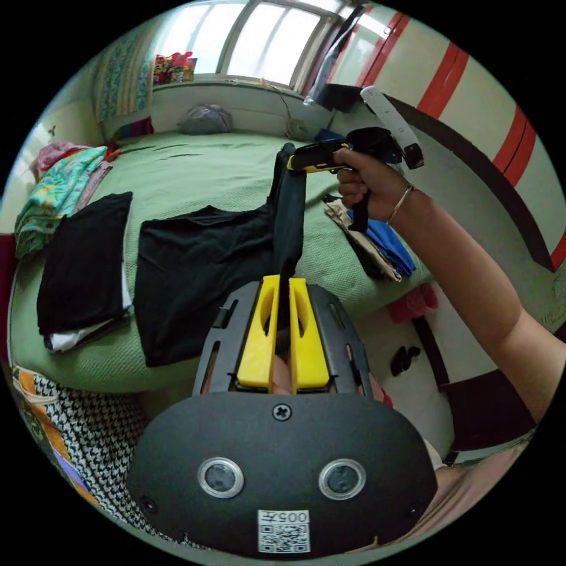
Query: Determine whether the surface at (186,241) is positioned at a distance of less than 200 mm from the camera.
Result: No.
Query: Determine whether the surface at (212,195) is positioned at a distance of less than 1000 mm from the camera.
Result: Yes.
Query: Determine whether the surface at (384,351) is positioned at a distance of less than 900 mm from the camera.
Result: No.
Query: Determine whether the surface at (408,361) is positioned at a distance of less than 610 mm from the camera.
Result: No.
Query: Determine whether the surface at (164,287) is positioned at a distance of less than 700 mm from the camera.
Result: Yes.
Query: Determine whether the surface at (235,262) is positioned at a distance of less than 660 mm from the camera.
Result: Yes.
